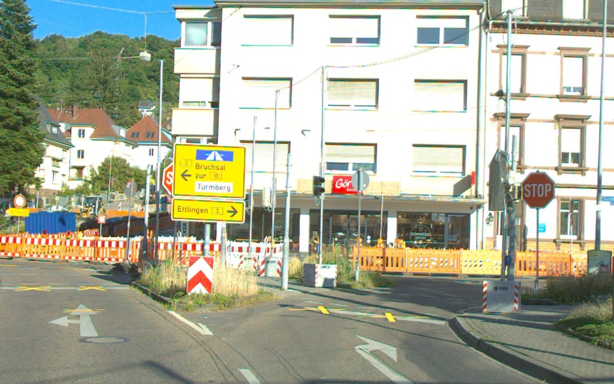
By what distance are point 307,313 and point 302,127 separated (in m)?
23.9

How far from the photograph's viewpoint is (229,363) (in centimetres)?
967

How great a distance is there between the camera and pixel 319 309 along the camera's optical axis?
1654cm

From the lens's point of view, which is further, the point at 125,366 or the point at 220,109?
the point at 220,109

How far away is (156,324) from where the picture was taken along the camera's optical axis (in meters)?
13.4

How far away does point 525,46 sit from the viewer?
38.8 m

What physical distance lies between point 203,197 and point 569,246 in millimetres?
24883

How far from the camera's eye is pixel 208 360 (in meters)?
9.64

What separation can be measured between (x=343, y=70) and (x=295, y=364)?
30.4m

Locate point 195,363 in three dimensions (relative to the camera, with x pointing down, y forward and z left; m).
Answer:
(1.98, 9.60, 1.35)

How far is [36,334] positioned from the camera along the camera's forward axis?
11889 mm

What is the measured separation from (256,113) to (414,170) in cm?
811

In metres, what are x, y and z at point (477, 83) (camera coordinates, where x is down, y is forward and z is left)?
(-4.91, 38.42, -8.15)

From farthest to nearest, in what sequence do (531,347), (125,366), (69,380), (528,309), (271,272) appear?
(271,272)
(528,309)
(531,347)
(125,366)
(69,380)

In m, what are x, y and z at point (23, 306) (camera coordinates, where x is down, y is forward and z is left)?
(2.23, 16.22, 5.82)

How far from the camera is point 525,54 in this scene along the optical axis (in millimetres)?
38676

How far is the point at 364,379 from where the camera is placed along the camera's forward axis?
29.2ft

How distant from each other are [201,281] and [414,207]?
23.4 m

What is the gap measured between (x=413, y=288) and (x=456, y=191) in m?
15.5

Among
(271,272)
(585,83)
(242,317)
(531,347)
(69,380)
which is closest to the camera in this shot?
(69,380)

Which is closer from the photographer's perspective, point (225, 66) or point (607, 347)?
point (607, 347)

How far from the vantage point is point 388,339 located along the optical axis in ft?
39.7

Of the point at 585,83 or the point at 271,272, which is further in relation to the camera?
the point at 585,83
